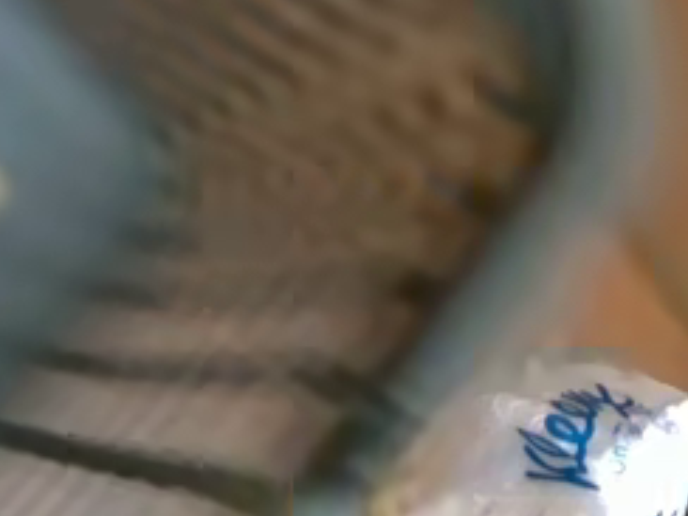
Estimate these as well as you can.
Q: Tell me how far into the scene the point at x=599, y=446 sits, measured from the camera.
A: approx. 8.5 centimeters
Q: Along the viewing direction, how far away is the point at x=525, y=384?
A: approx. 9.4 centimeters
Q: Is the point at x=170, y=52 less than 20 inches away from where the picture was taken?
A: yes
